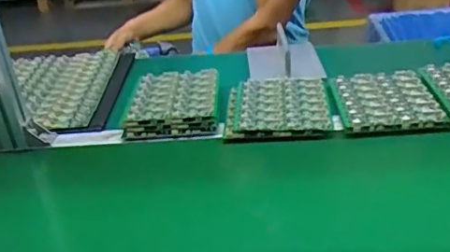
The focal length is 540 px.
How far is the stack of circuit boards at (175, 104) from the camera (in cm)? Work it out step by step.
Edge pixels: (122, 120), (216, 120)
Physical span ≈ 16.6 cm
Apparent span = 216 - 122 = 94 px
Distance = focal length × physical span / apparent span = 540 × 16.6 / 94 = 95.4 cm
